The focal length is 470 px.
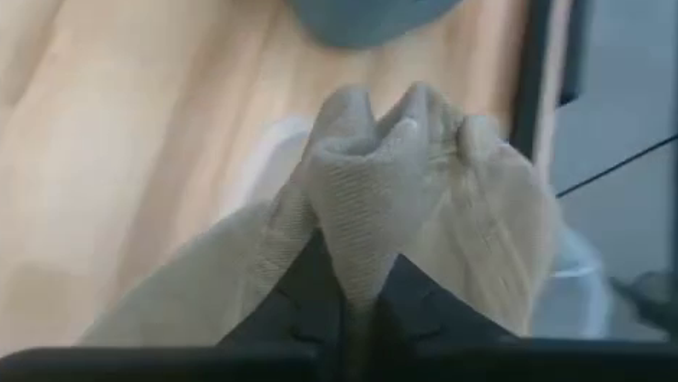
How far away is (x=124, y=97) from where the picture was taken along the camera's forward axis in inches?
13.77

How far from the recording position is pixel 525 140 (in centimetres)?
41.3

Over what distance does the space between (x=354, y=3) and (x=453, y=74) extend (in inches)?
5.80

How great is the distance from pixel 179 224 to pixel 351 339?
0.283 metres

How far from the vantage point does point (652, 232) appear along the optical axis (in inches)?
57.38

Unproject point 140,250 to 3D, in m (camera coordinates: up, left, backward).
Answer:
(-0.043, 0.146, -0.333)

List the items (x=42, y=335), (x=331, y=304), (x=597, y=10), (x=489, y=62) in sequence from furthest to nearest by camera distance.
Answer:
(x=597, y=10) > (x=489, y=62) > (x=42, y=335) > (x=331, y=304)

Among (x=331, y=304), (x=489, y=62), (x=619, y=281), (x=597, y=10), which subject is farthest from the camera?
(x=597, y=10)

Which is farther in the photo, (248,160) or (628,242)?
(628,242)

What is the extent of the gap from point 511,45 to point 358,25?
17.8 centimetres

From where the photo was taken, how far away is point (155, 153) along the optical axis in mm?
348

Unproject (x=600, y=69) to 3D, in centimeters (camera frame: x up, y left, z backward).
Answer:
(39.4, -84.1, -156.8)

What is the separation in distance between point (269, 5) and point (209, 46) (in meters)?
0.065

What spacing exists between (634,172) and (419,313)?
167.1cm

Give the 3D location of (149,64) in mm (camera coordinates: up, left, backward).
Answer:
(102, 153, -359)

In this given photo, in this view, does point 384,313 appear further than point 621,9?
No

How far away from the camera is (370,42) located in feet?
1.263

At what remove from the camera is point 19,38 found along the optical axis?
33.8 centimetres

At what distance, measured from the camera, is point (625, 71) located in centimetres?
159.1

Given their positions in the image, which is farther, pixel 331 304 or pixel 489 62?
pixel 489 62

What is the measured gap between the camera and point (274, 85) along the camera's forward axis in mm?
381

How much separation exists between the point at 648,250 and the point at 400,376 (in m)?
1.641

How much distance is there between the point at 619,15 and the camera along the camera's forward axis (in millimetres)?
1630
